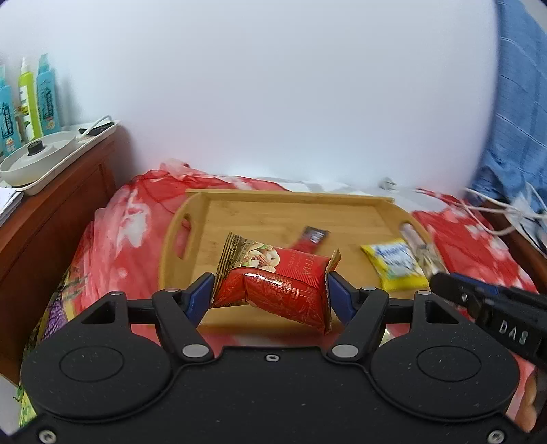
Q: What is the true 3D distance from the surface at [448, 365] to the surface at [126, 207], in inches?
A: 20.3in
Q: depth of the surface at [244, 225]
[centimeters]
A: 40.1cm
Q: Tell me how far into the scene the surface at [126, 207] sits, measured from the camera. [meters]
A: 0.442m
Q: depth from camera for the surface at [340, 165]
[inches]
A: 24.4in
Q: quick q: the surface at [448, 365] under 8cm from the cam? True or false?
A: true
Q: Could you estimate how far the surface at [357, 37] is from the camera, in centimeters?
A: 44.3cm
